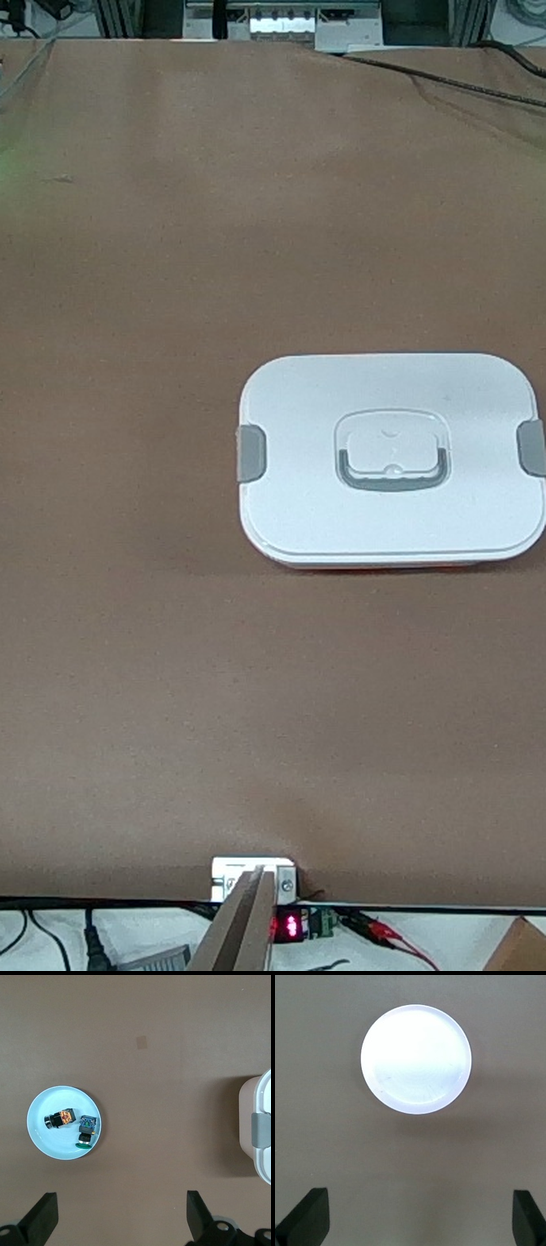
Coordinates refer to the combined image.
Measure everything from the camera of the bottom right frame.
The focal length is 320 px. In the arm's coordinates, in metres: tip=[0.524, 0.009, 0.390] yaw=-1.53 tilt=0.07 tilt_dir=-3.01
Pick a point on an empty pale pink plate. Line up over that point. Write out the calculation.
Empty pale pink plate: at (417, 1059)
Spot straight below the gripper: (434, 1076)
Error right in the image ≈ -0.030 m
Error up in the image ≈ 0.028 m
Image right, in the arm's axes = (cos(yaw), sin(yaw)) = (cos(-1.53), sin(-1.53)) = (0.041, -0.999)
Image up, in the arm's axes = (-sin(yaw), cos(yaw)) = (0.999, 0.041)
Move = error right × image right + error up × image up = -0.030 × (0.041, -0.999) + 0.028 × (0.999, 0.041) = (0.027, 0.031) m
New position = tip + move = (0.524, 0.009) + (0.027, 0.031) = (0.551, 0.040) m
Length of the move = √(0.027² + 0.031²) = 0.041 m
Already lined up (within 0.02 m)? 0.041 ≥ 0.02, so no
